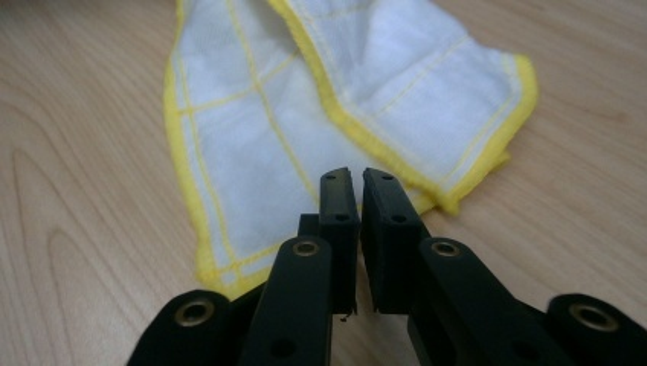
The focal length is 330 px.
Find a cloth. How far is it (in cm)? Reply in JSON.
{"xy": [252, 130], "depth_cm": 14.1}
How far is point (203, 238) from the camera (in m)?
0.104
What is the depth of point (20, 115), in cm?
15.5
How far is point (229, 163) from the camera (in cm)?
12.7
